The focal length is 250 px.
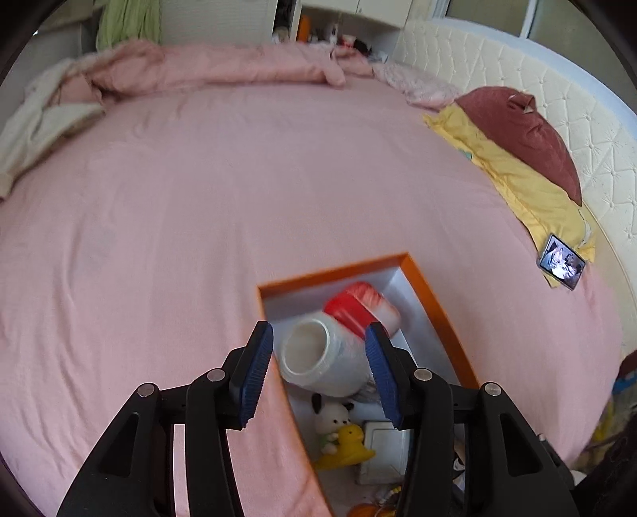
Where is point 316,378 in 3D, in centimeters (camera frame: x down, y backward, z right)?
(5.8, -11.8, 0.0)

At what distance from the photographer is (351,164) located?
38.1 cm

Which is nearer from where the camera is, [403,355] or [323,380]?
[403,355]

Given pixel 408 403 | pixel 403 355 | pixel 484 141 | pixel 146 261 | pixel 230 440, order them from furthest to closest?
pixel 484 141 → pixel 146 261 → pixel 230 440 → pixel 403 355 → pixel 408 403

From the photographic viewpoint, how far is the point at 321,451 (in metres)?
0.15

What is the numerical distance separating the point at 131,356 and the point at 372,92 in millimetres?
1002

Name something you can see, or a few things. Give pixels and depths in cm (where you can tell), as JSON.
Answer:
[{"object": "phone", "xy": [561, 266]}, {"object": "red-and-white packet", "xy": [362, 306], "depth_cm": 17.4}]

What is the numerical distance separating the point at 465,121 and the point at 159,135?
0.77 meters

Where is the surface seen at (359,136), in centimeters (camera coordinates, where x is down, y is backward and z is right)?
(-27.3, -45.6, 9.0)

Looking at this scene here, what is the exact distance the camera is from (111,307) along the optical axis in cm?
18.4

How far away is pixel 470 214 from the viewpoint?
0.36m

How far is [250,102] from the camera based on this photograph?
514mm

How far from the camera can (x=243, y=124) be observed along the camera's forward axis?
42.9 centimetres

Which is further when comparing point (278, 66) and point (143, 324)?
point (278, 66)

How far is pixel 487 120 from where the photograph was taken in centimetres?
41.8

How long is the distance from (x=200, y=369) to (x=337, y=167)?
339mm

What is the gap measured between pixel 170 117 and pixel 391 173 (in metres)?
0.52

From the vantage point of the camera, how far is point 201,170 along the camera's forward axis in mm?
322
